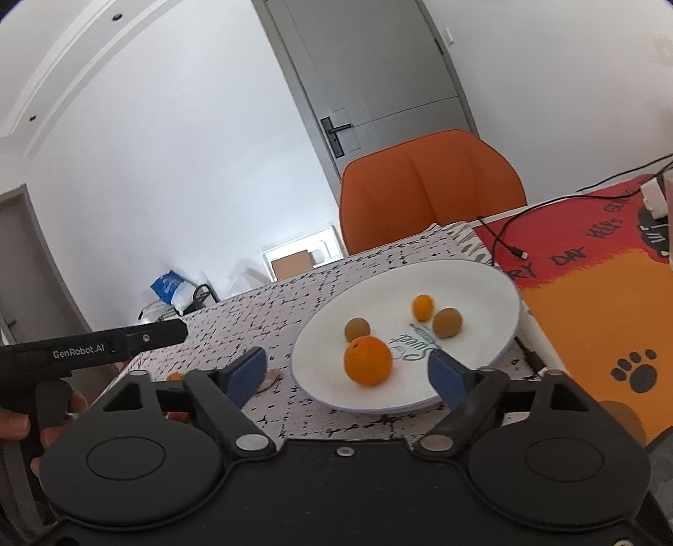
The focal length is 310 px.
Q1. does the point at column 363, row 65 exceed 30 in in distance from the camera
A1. Yes

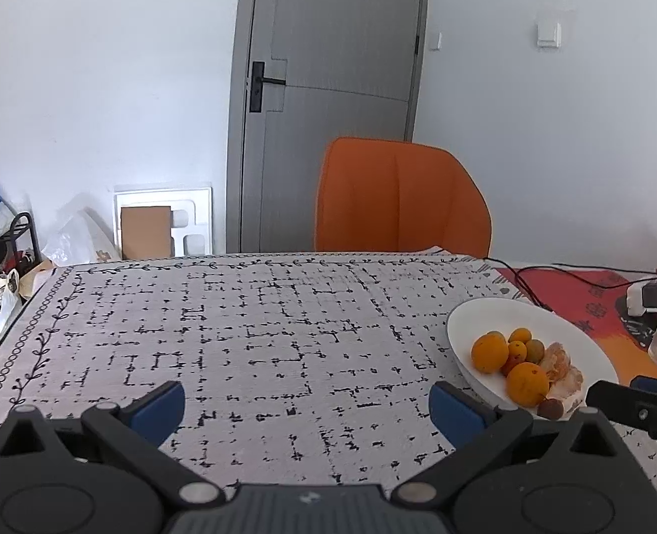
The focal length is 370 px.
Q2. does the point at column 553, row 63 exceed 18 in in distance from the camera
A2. Yes

